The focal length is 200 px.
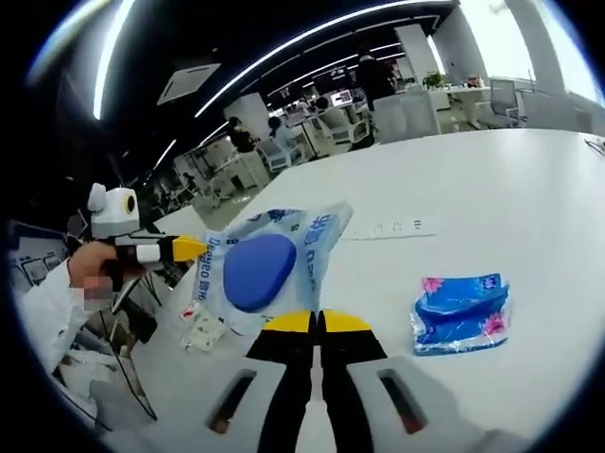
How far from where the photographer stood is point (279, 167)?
2.96m

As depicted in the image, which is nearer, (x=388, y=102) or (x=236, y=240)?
(x=236, y=240)

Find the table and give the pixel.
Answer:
[529, 198]

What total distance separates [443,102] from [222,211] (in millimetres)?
5944

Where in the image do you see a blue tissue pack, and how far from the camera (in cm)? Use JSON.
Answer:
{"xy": [460, 311], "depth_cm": 17.0}

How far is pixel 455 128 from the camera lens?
110.09 inches

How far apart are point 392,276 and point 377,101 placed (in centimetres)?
140.8

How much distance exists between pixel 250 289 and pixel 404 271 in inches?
9.29

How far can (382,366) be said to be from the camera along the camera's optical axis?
0.05m

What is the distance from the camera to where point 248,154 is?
3.42 meters

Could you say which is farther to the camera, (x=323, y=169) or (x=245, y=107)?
(x=245, y=107)

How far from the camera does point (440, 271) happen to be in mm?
254

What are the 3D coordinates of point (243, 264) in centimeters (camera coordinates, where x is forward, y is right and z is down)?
(19.4, -7.2, 4.6)

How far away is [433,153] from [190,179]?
5.74 metres

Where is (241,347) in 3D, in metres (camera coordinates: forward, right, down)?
(0.282, -0.125, 0.224)

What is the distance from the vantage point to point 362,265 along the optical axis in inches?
13.34

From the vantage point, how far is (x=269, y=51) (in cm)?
289.7

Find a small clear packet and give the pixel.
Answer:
(200, 327)

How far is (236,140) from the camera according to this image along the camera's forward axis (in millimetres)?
3258

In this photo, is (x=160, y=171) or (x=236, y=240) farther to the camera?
(x=160, y=171)

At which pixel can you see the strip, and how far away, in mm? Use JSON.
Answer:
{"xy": [392, 227], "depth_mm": 381}
